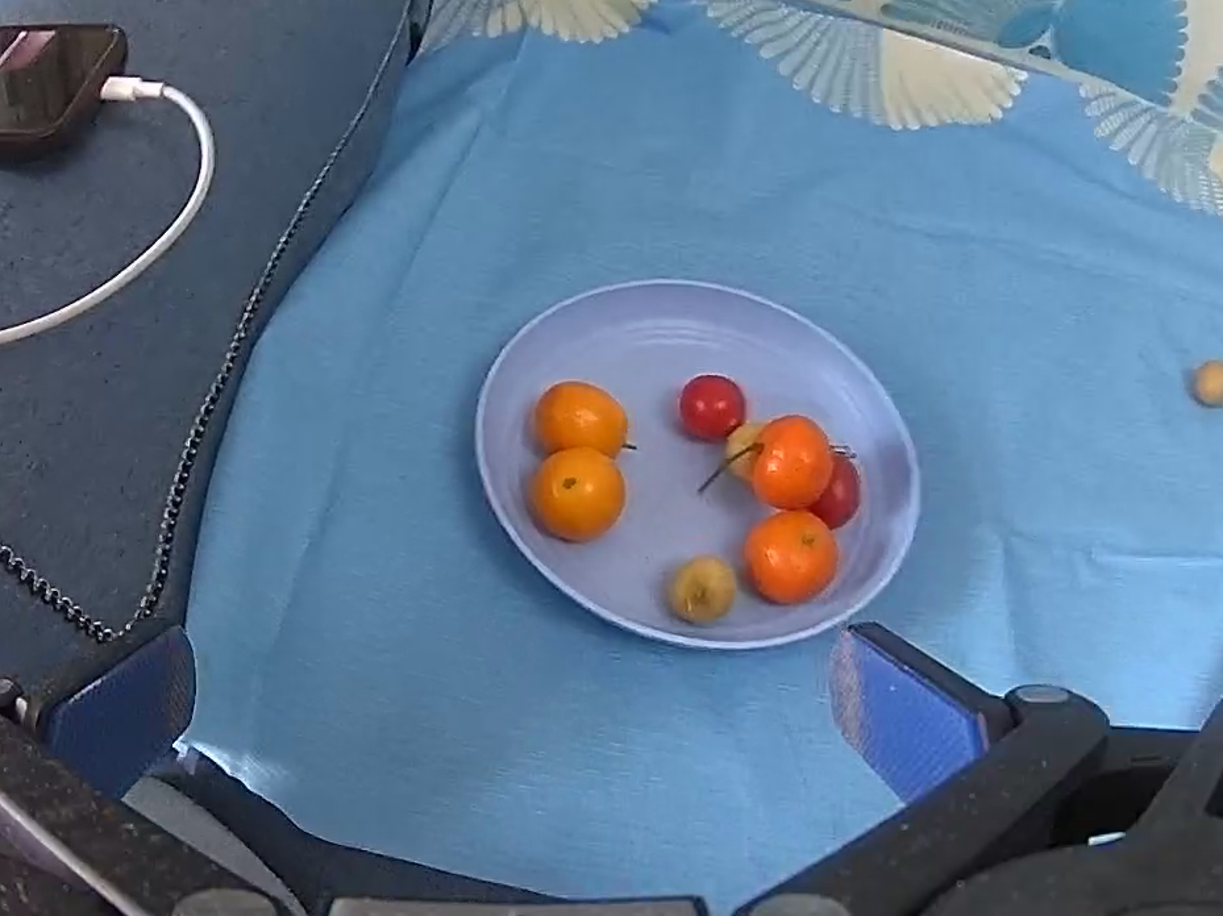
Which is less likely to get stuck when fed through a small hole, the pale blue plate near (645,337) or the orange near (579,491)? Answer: The orange
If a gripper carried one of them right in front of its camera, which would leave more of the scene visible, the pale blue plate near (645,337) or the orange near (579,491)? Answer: The orange
